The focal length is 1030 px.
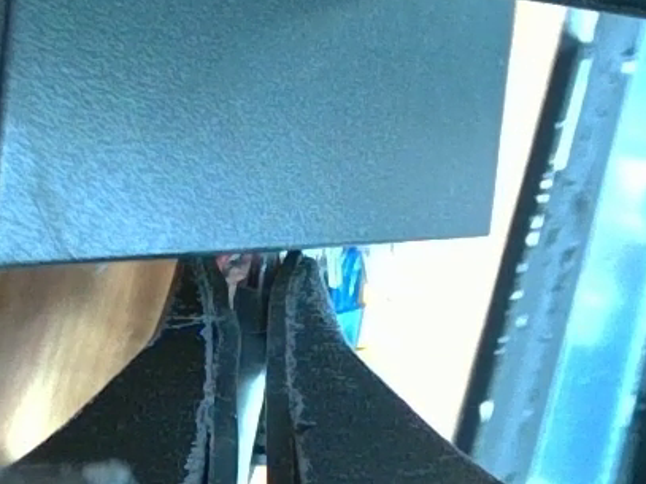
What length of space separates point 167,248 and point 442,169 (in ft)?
0.290

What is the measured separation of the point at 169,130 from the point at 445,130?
0.089 m

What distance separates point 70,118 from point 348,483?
3.9 cm

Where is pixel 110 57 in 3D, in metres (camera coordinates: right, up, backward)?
(-0.020, 0.017, -0.093)

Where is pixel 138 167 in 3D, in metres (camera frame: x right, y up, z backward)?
(-0.018, 0.007, -0.099)

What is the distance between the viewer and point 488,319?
1.317ft

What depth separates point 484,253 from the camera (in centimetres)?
37.1

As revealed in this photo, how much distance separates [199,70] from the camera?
107mm

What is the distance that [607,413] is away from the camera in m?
0.776

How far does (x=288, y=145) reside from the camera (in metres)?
0.129

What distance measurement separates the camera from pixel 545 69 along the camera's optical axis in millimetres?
392

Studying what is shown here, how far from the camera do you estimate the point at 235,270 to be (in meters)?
0.130

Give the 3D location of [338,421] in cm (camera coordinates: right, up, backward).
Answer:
(0.1, -1.5, -8.8)

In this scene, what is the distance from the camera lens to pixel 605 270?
0.610 metres

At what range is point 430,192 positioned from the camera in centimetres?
18.1

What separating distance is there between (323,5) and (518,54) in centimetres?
23.3
